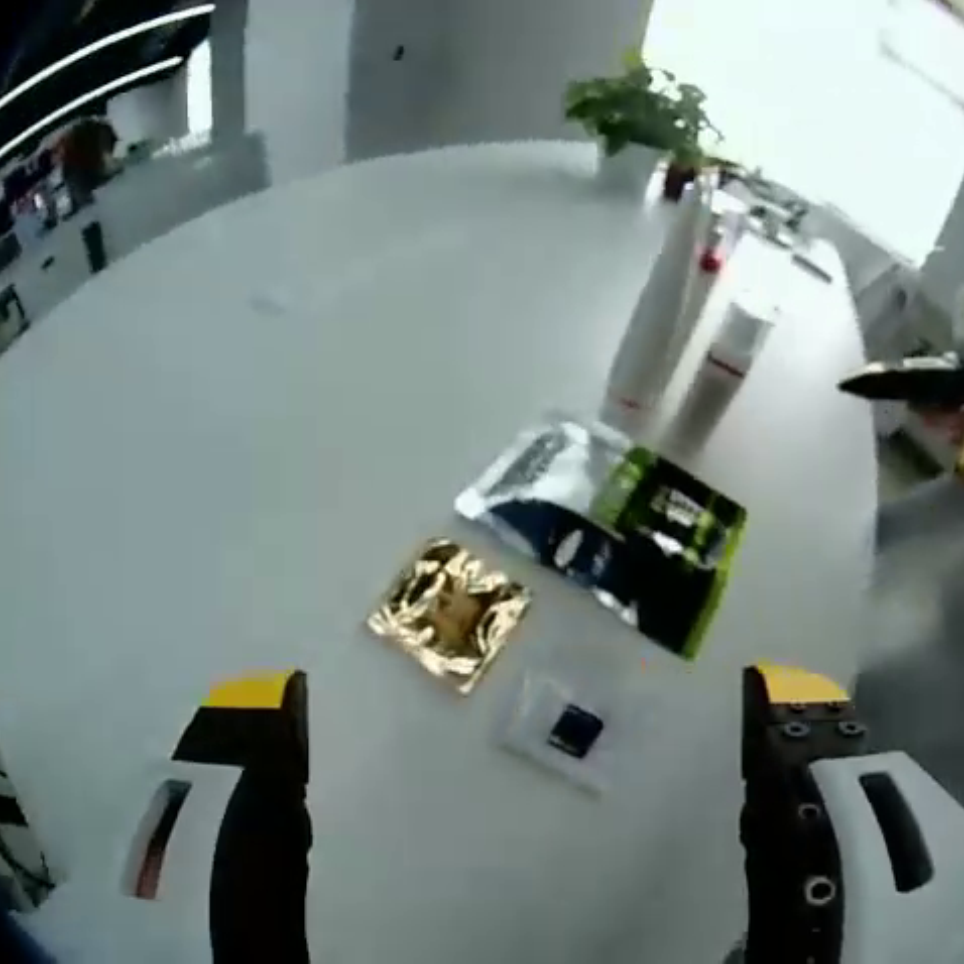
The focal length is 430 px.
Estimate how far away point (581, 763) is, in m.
0.17
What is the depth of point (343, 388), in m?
0.29
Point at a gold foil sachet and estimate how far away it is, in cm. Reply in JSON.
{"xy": [452, 612], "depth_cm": 20.6}
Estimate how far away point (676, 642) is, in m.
0.21
